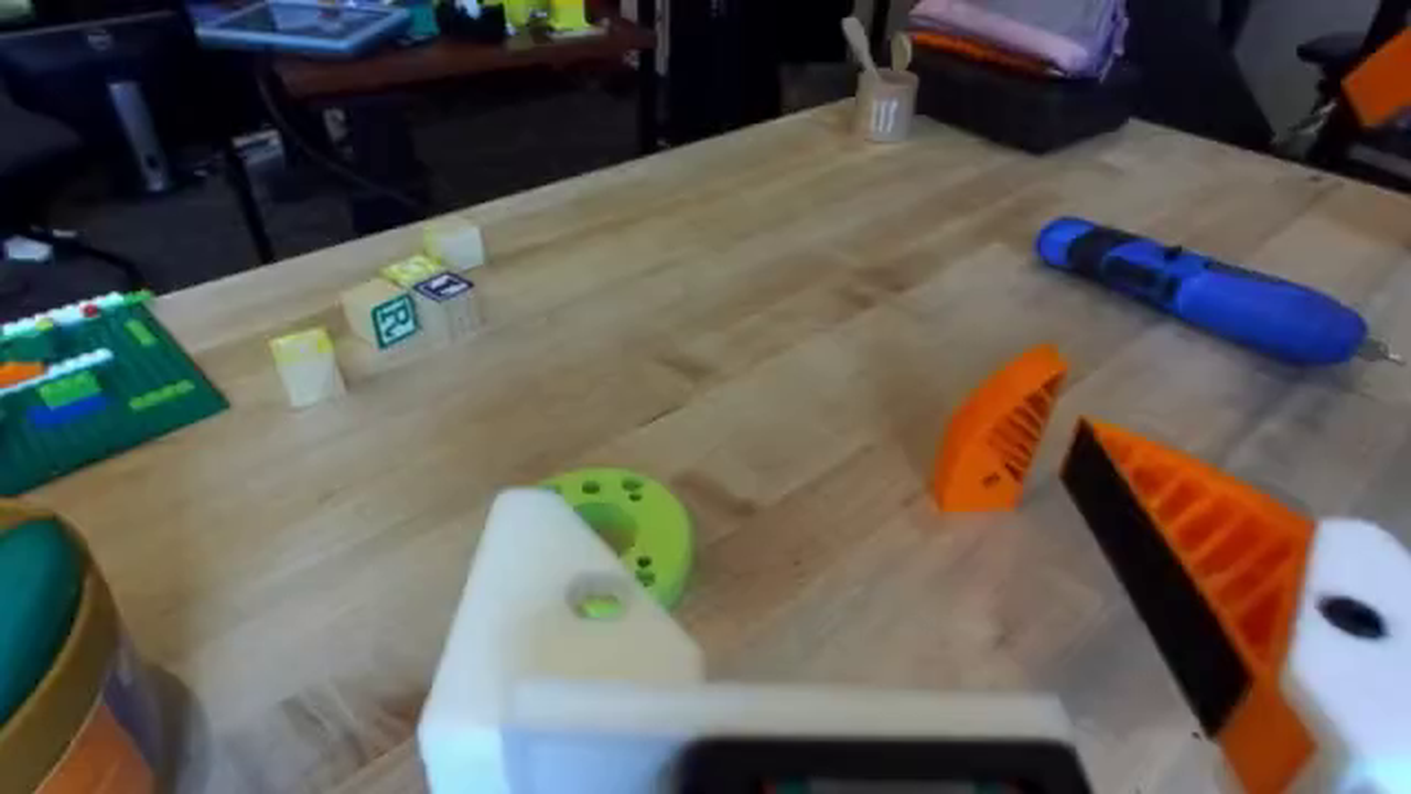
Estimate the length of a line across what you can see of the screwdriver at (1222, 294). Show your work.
Physical span ≈ 4.6 cm
Edge pixels: (1210, 332), (1232, 265)
Span in pixels = √((1232 - 1210)² + (332 - 265)²) = 71 px
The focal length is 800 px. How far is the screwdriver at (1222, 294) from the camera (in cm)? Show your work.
Depth = focal length · physical span / span in pixels = 800 · 4.6 / 71 = 51.8 cm
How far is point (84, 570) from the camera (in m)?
0.237
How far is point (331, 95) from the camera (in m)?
1.335
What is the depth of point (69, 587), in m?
0.229
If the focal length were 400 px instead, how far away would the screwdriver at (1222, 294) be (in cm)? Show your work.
Depth = focal length · physical span / span in pixels = 400 · 4.6 / 71 = 25.9 cm
